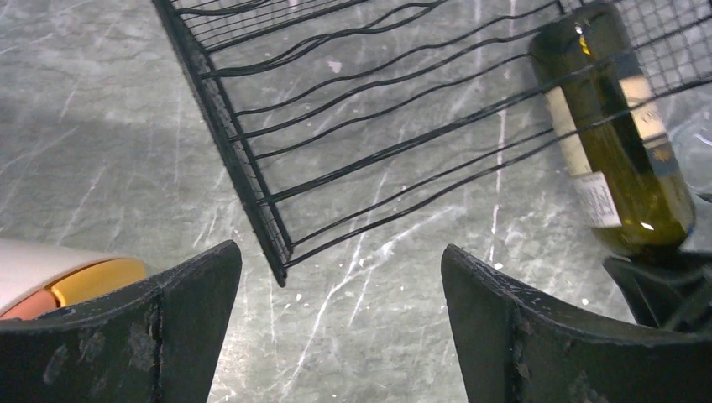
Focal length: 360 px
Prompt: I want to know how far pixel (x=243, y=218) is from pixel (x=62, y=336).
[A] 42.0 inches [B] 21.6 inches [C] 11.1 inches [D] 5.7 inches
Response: C

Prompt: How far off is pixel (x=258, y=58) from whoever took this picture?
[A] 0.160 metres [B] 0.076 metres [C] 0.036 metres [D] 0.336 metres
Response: D

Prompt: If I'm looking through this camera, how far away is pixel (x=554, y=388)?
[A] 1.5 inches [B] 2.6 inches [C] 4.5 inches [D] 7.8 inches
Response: B

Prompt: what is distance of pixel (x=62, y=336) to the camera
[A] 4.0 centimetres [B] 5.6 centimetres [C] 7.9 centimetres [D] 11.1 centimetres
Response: B

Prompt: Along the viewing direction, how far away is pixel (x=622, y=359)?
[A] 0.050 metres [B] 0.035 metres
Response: A

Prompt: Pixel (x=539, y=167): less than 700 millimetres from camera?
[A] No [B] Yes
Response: B

